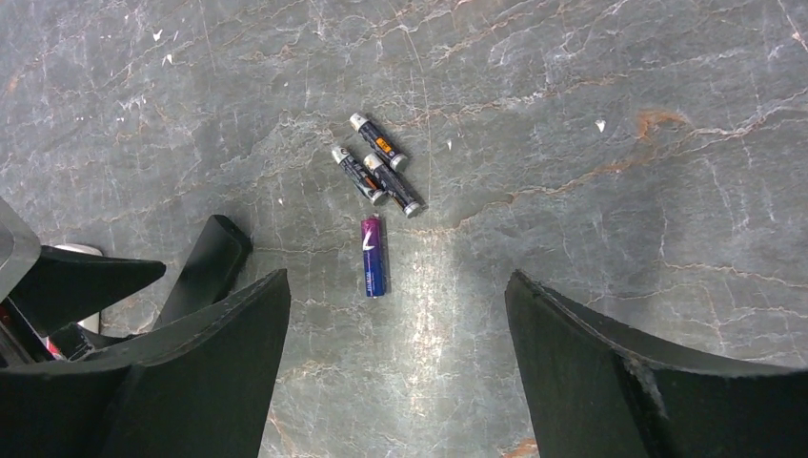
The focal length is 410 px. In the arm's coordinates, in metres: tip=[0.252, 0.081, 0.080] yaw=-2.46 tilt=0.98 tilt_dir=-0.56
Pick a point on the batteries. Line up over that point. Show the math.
Batteries: at (393, 186)
Spot straight below the gripper: (460, 264)
Error right in the image ≈ -0.034 m
Error up in the image ≈ 0.042 m
Image right, in the arm's axes = (cos(yaw), sin(yaw)) = (cos(-2.46), sin(-2.46)) = (-0.777, -0.630)
Image up, in the arm's axes = (-sin(yaw), cos(yaw)) = (0.630, -0.777)
Move = error right · image right + error up · image up = -0.034 · (-0.777, -0.630) + 0.042 · (0.630, -0.777) = (0.053, -0.011) m
Target = tip + move = (0.252, 0.081) + (0.053, -0.011) = (0.305, 0.070) m
Distance to move = √(0.053² + (-0.011)²) = 0.054 m
Lined up before the move (within 0.02 m)? 0.054 ≥ 0.02, so no
